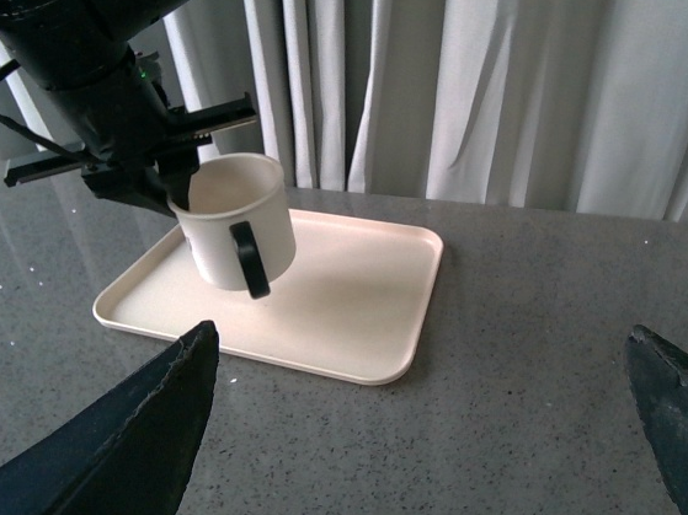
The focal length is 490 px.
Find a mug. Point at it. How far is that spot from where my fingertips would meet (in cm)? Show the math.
Where the fingertips would meet: pixel (420, 338), depth ≈ 10.0 cm
Mug: pixel (235, 225), depth ≈ 35.7 cm
Forward = object depth - fingertip depth = 35.7 - 10.0 = 25.7 cm
Right of the fingertips ≈ -11.4 cm
Down from the fingertips ≈ -2.4 cm
Straight-line distance = sqrt(forward^2 + right^2 + down^2) = sqrt(25.7^2 + (-11.4)^2 + (-2.4)^2) = 28.2 cm
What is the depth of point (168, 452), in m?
0.08
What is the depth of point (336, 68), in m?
0.56
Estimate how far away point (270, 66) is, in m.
0.58
